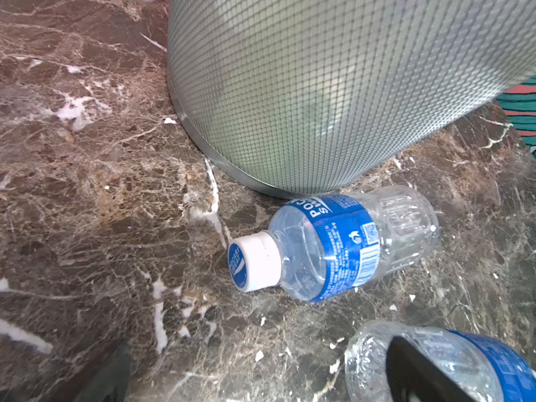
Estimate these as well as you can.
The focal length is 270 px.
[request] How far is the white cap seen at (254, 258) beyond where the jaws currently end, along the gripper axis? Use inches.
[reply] 2.3 inches
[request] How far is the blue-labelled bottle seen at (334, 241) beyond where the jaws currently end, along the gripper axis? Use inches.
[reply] 2.6 inches
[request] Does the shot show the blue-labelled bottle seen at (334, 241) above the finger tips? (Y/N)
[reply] Y
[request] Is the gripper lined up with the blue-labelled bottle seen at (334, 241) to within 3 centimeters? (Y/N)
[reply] N
